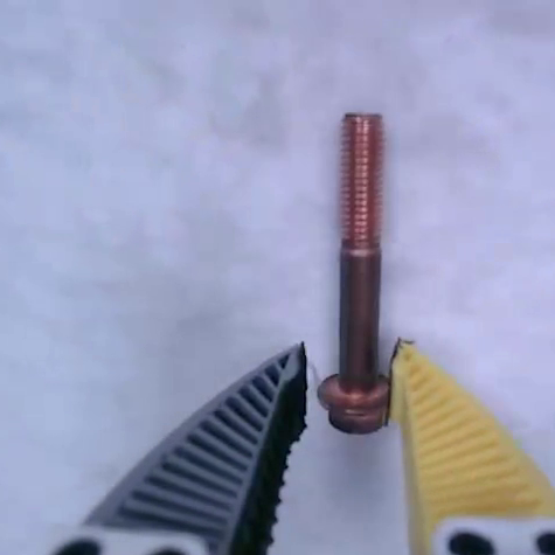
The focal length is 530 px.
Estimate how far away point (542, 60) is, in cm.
10.9
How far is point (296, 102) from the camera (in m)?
0.120
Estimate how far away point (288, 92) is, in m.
0.119
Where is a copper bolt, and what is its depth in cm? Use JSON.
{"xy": [353, 394], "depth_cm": 12.4}
